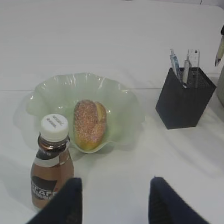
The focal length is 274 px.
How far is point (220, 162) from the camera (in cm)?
54.0
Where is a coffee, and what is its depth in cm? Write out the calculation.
Pixel: (50, 162)
Endpoints: (33, 161), (72, 161)
Size in pixels = 72 - 33 = 39 px
Physical size ≈ 4.8 cm
Distance = focal length · physical size / size in pixels = 274 · 4.8 / 39 = 33.7 cm
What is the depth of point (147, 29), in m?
0.948
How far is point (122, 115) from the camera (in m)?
0.566
